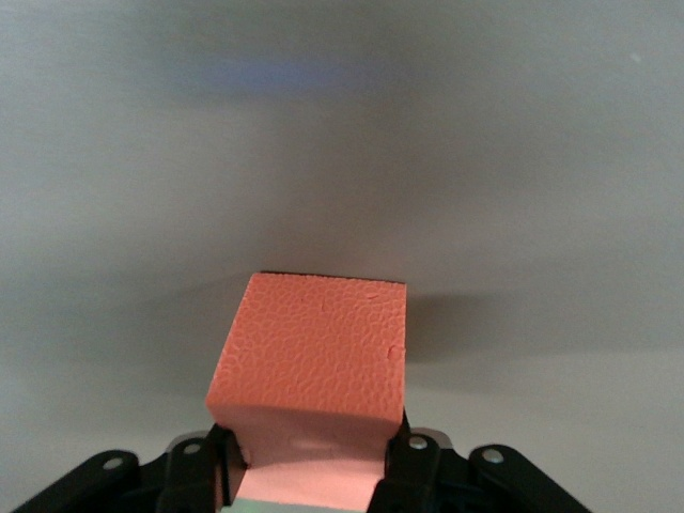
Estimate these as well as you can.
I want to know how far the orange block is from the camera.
131 mm.
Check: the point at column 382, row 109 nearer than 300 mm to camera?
Yes.
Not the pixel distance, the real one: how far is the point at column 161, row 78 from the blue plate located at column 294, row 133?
Not in the image.
